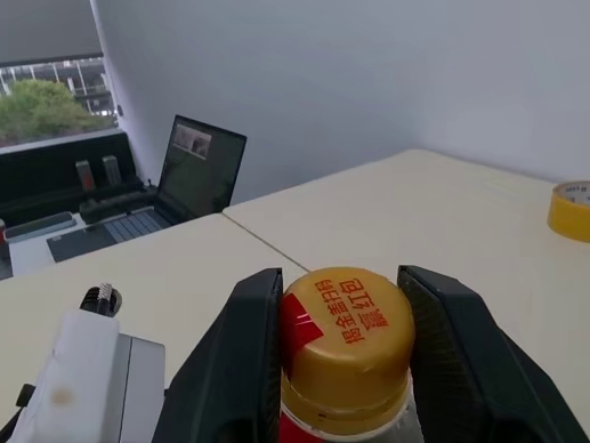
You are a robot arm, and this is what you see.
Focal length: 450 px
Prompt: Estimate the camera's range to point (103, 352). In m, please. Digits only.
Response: 0.110

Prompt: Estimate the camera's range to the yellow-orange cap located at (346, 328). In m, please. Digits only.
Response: 0.080

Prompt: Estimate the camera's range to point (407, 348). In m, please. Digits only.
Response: 0.079

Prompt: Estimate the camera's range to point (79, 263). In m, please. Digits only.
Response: 0.531

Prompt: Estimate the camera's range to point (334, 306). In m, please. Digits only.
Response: 0.084

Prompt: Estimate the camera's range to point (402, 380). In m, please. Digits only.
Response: 0.081

